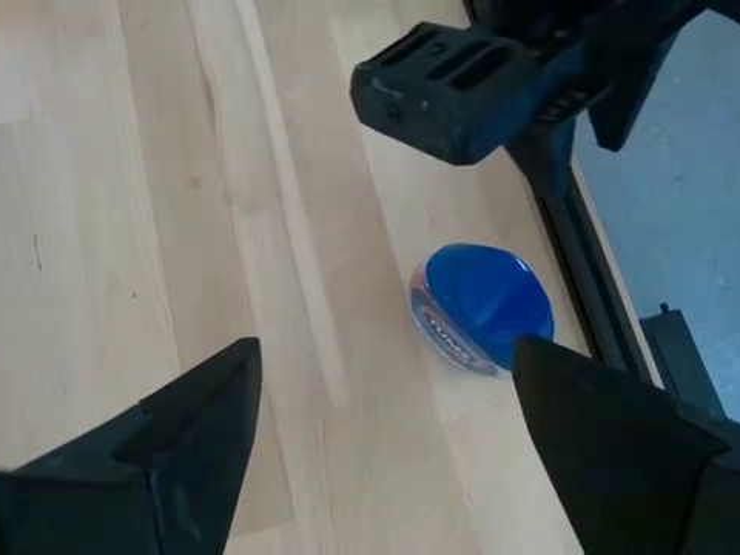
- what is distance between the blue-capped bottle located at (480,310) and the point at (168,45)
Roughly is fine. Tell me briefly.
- Approximately 283 millimetres.
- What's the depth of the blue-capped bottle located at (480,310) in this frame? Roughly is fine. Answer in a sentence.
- The camera is 212 millimetres from the blue-capped bottle located at (480,310).
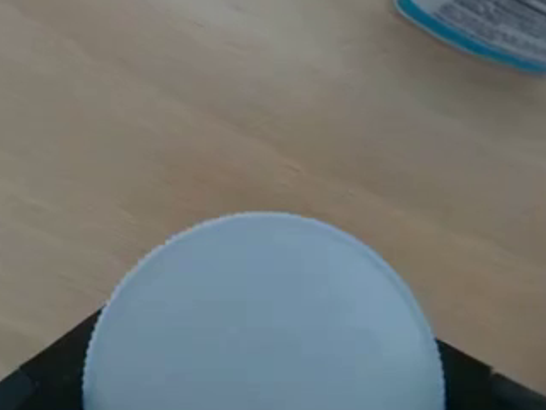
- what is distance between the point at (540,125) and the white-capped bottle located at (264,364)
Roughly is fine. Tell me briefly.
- Approximately 119 millimetres.
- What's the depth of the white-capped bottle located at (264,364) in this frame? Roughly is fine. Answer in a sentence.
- The camera is 68 millimetres from the white-capped bottle located at (264,364).
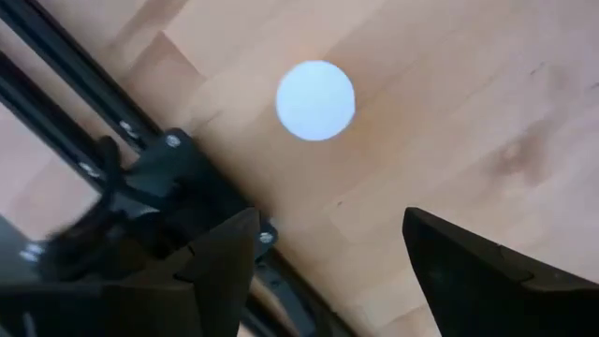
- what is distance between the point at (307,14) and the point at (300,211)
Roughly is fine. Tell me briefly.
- Approximately 155 millimetres.
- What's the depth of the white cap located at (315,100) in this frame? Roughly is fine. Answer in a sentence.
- The camera is 167 millimetres from the white cap located at (315,100).
